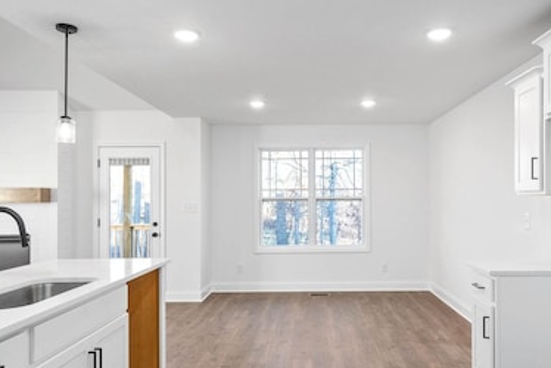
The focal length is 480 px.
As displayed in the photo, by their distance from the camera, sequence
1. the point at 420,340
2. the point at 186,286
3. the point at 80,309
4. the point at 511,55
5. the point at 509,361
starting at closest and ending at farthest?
the point at 80,309 → the point at 509,361 → the point at 511,55 → the point at 420,340 → the point at 186,286

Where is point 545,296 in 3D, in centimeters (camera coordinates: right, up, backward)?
(167, -70, -283)

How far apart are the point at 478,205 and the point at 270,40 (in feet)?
9.67

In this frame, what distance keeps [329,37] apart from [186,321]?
12.0 feet

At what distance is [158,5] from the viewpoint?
9.08 ft

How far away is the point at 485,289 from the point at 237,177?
15.1 feet

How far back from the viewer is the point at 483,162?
15.6 feet

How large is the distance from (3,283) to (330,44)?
247cm

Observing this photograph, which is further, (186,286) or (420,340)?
(186,286)

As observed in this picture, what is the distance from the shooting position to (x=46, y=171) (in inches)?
248

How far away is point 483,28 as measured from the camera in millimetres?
2989

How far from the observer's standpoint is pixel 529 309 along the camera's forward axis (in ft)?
9.30

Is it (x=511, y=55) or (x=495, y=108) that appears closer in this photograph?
(x=511, y=55)

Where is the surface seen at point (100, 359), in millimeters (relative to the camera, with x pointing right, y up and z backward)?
(-895, -913, -2563)

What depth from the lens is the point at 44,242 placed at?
6.30m

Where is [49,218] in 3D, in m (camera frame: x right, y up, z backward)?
(-2.80, -0.44, -6.30)

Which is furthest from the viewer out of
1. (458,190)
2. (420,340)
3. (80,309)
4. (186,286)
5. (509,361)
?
(186,286)

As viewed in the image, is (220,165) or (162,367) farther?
(220,165)

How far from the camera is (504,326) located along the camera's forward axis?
2846mm

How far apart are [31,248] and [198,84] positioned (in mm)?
3316

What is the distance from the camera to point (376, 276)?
22.9ft

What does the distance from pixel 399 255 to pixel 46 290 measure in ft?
17.0

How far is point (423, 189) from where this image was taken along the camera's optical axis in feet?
22.9
